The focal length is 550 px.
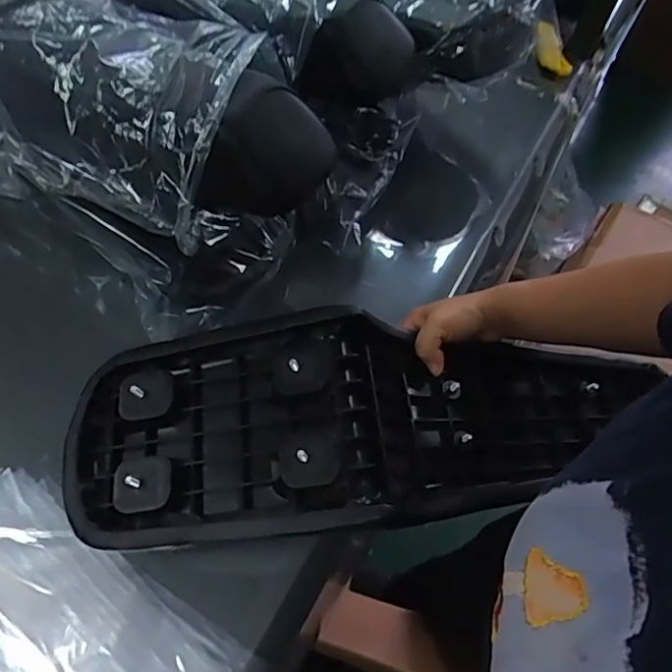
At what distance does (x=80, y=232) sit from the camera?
1.967 feet

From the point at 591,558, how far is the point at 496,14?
621 millimetres

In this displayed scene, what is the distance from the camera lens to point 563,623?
0.26 meters

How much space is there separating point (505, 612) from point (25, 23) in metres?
0.63

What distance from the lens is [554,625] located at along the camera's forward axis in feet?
0.87

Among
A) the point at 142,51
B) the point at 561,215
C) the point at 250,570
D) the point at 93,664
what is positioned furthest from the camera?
the point at 561,215

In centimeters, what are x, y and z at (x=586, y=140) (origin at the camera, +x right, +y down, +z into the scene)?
(99.4, -78.0, 220.6)

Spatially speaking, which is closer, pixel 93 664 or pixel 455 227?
pixel 93 664

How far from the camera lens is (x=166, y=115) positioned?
461 millimetres

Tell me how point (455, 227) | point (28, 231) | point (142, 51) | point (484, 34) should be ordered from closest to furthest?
point (142, 51) < point (484, 34) < point (28, 231) < point (455, 227)

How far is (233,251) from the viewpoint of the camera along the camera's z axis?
57.8cm

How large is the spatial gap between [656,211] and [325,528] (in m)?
1.81

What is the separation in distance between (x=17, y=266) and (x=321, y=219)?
46.3 cm

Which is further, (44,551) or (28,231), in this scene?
(28,231)

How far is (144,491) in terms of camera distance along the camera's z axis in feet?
1.45

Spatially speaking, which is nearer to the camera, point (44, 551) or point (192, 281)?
point (44, 551)

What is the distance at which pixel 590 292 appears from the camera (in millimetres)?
501

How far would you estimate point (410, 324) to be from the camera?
562mm

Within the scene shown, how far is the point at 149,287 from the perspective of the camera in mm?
559

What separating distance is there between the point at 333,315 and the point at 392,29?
13.91 inches

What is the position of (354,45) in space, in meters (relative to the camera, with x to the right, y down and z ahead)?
(0.020, -0.328, 0.622)

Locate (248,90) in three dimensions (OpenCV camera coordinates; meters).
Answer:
(-0.079, -0.220, 0.493)

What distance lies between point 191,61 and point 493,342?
1.252 ft
